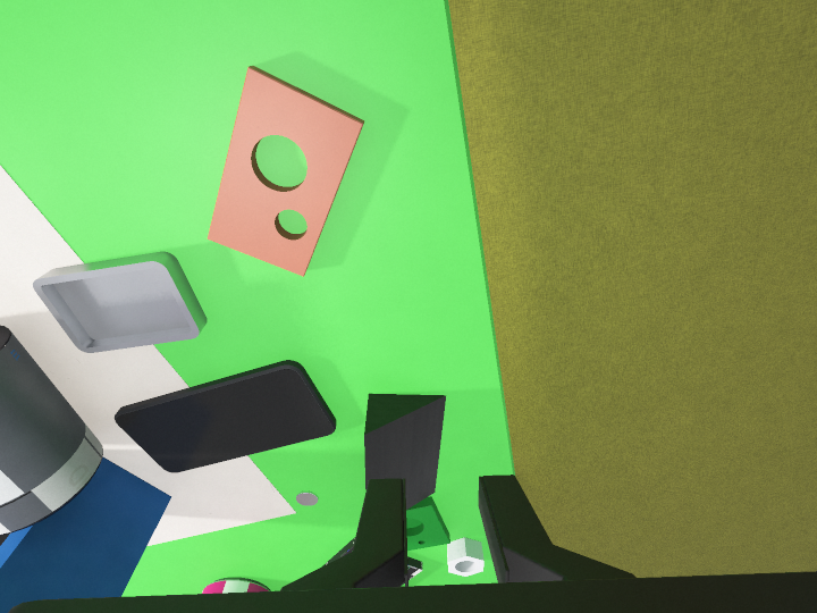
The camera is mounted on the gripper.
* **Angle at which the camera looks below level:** 58°
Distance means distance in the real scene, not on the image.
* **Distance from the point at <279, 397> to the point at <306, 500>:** 12.4 centimeters
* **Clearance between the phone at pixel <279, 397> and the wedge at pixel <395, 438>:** 2.3 centimeters
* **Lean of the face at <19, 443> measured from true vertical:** 25°
